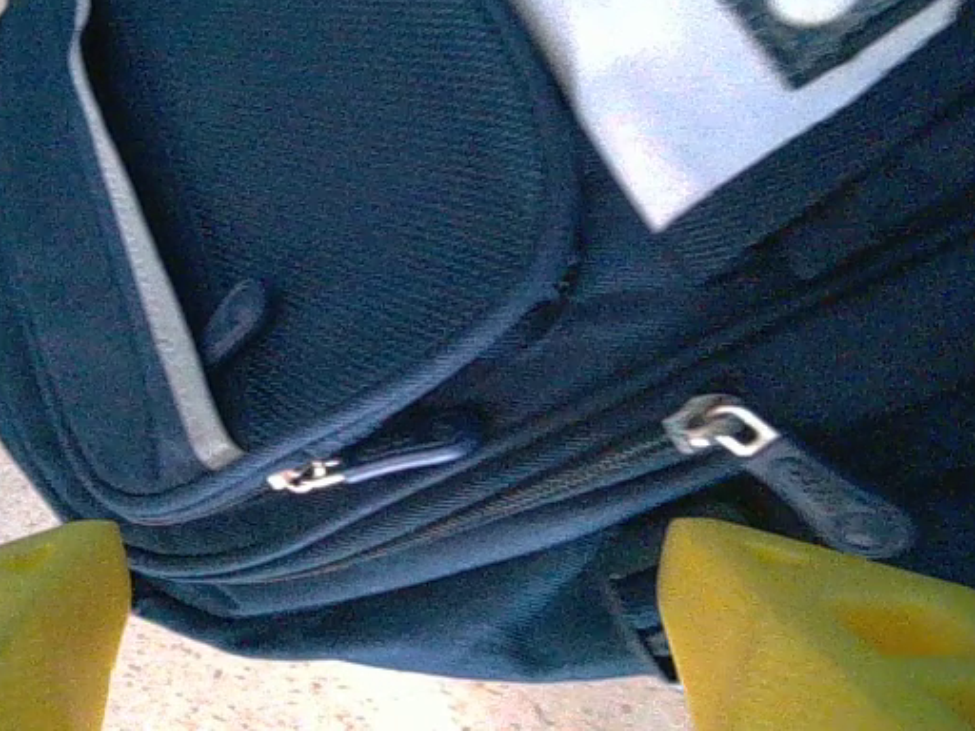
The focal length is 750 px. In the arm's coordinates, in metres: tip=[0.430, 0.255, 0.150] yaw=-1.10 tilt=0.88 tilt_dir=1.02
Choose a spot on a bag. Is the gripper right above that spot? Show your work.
Bag: pixel (376, 303)
Spot straight below the gripper: (561, 527)
Offset right in the picture ≈ -0.031 m
Offset up in the picture ≈ 0.046 m
Picture right, in the arm's axes = (cos(yaw), sin(yaw)) = (cos(-1.10), sin(-1.10)) = (0.454, -0.891)
Picture up, in the arm's axes = (-sin(yaw), cos(yaw)) = (0.891, 0.454)
Move = offset right * picture right + offset up * picture up = -0.031 * (0.454, -0.891) + 0.046 * (0.891, 0.454) = (0.027, 0.049) m
New position = tip + move = (0.430, 0.255) + (0.027, 0.049) = (0.457, 0.304) m
Length of the move = sqrt(0.027^2 + 0.049^2) = 0.056 m
Lined up (within 0.02 m)? 0.056 >= 0.02, so no
